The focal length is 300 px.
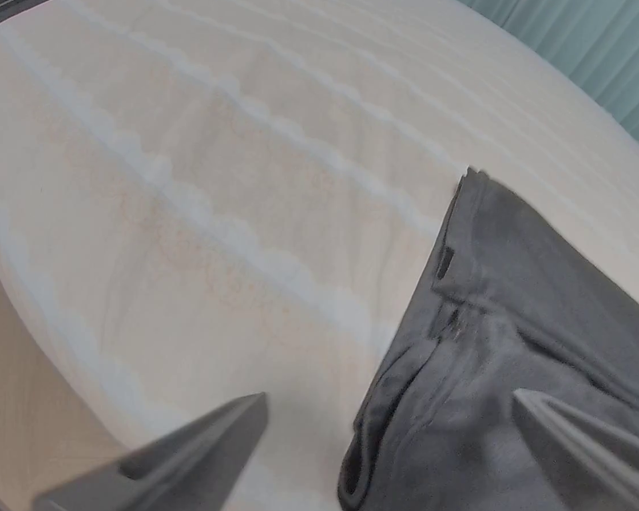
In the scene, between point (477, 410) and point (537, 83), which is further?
point (537, 83)

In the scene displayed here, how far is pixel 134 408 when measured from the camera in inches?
3.83

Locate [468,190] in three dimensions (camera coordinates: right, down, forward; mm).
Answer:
(93, -42, 169)

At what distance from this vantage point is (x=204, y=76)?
0.617 ft

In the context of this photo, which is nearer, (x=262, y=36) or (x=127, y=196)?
(x=127, y=196)

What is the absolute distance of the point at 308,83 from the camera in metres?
0.209

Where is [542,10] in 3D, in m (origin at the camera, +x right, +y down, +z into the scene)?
(0.945, -1.158, 0.859)

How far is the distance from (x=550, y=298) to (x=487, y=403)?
8.5 cm

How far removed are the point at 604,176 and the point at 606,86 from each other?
1.270 metres

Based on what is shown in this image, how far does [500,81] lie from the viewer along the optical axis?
0.359 meters

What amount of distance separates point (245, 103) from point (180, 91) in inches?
1.75

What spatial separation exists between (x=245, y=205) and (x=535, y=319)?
161 mm

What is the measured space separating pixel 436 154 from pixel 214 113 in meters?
0.155

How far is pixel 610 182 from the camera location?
0.301m

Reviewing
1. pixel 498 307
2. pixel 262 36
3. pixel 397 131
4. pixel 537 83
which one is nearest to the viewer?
pixel 498 307

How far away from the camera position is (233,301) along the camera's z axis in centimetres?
11.9

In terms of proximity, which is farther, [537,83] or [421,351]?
[537,83]

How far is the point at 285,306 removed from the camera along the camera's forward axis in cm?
12.1

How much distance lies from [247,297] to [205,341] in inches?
0.93

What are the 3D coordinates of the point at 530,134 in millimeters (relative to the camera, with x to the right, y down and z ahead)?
(245, -149, 281)

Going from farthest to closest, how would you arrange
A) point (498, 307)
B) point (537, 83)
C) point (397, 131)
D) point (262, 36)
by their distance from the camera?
point (537, 83) > point (262, 36) > point (397, 131) > point (498, 307)

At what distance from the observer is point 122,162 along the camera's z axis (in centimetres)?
14.0

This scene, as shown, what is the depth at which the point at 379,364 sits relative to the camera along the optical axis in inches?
4.55
